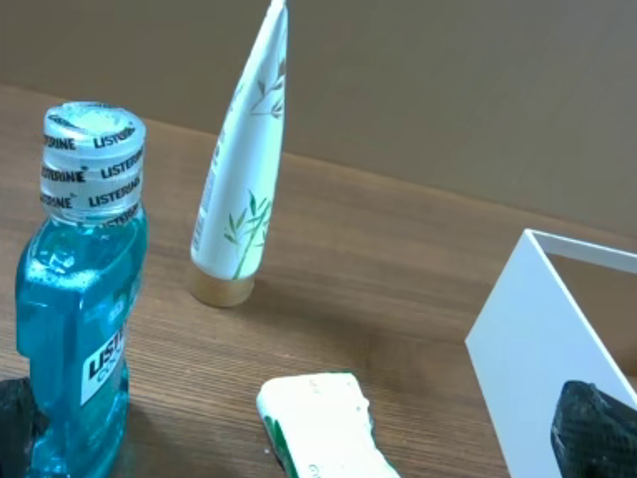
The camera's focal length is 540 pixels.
Which way, right or left in the camera's view, would the white tube move if kicked on the side turned toward the blue mouthwash bottle @ 83,315?
right

With x increasing toward the image's left edge, which of the blue mouthwash bottle @ 83,315 or the white tube has the smaller x?
the white tube

If the white tube and the blue mouthwash bottle @ 83,315 swapped places, would the white tube look bigger to the camera afterward?
yes

If a fog effect that thickens with distance were added to this image, which of the white-and-green packet @ 330,447 or the blue mouthwash bottle @ 83,315 would stay more clearly visible?
the blue mouthwash bottle

Ranking the objects by how close they appear to the image's bottom edge, closest first, does the white tube rank above the blue mouthwash bottle @ 83,315?
no

